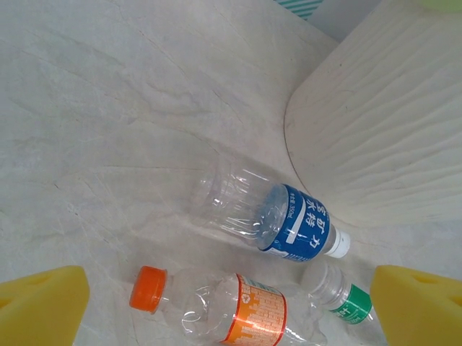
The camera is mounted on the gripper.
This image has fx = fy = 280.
**Question:** Which side of the gripper jaws is the blue-labelled bottle at column 278, row 220 on in the image, right or left?
**Answer:** right

**Question:** Relative to the blue-labelled bottle at column 278, row 220, how far left/right, up/down and forward/back is the orange-capped bottle at column 224, row 311, using the camera's directions? Use centimetres. Count right and up and forward as positive.
**Answer:** -4.5, -5.8, -4.2

